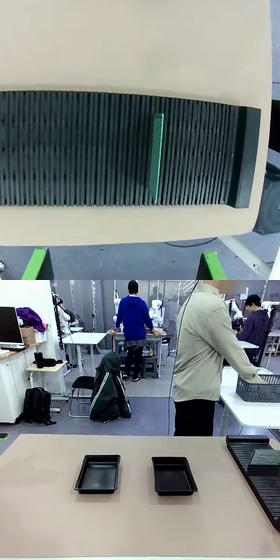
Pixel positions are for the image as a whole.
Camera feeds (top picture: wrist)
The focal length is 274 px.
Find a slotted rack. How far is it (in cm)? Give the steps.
Position in the image: (105, 162)
Edge pixels: (108, 92), (109, 205)
Size in pixels = sqrt((109 - 108)^2 + (205 - 92)^2) = 113 px
Physical size ≈ 17.7 cm
Depth = focal length * physical size / size in pixels = 274 * 17.7 / 113 = 42.9 cm
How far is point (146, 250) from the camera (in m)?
1.517
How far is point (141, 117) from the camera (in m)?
0.413
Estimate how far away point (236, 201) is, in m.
0.454
